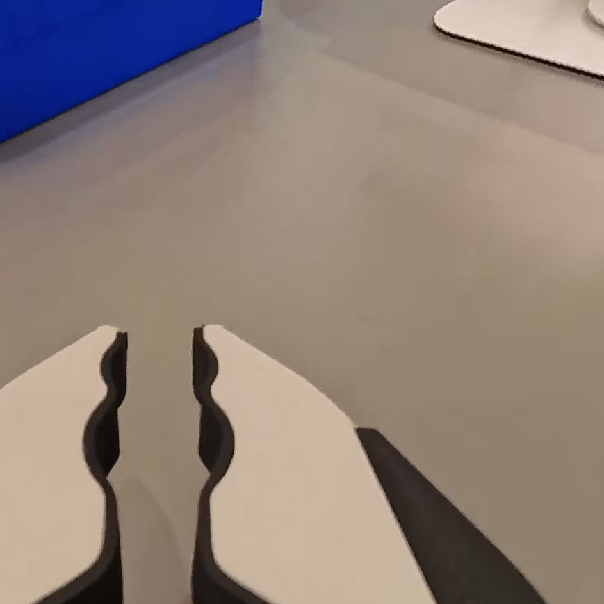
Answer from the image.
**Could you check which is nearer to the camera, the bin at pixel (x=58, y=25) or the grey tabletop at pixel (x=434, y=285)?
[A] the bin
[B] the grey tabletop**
[B] the grey tabletop

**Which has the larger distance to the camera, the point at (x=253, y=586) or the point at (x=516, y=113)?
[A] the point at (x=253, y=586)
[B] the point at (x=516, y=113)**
[B] the point at (x=516, y=113)

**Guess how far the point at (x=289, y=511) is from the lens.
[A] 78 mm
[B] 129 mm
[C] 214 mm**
[A] 78 mm

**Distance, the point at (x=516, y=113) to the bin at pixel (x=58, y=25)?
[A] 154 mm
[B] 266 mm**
[B] 266 mm

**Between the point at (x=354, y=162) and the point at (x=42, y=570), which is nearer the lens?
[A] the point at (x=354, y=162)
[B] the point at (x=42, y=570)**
[B] the point at (x=42, y=570)

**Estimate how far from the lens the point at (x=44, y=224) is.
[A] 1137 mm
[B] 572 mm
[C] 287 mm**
[C] 287 mm

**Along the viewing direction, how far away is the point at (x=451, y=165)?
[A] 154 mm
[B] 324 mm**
[B] 324 mm

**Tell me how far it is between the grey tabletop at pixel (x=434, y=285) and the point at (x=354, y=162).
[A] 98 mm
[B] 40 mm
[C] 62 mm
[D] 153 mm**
[A] 98 mm

